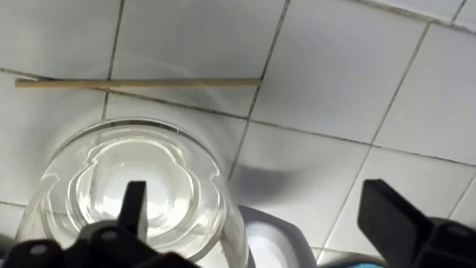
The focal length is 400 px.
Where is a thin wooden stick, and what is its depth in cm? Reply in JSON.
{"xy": [140, 83], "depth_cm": 29.3}
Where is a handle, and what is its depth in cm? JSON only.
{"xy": [283, 251], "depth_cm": 29.8}
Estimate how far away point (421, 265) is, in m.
0.09
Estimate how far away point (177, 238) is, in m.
0.30
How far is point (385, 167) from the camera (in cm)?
34.7
